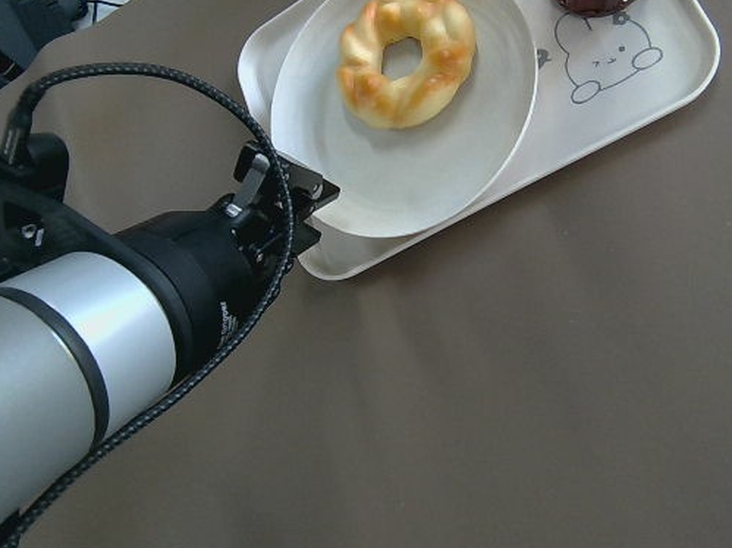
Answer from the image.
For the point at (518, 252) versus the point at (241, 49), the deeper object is the point at (241, 49).
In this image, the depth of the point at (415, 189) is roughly 47 centimetres.
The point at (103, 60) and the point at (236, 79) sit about 16 centimetres from each other.
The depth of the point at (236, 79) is 56 centimetres.
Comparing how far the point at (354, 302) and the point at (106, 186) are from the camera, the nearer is the point at (354, 302).
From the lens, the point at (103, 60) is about 63 centimetres away.
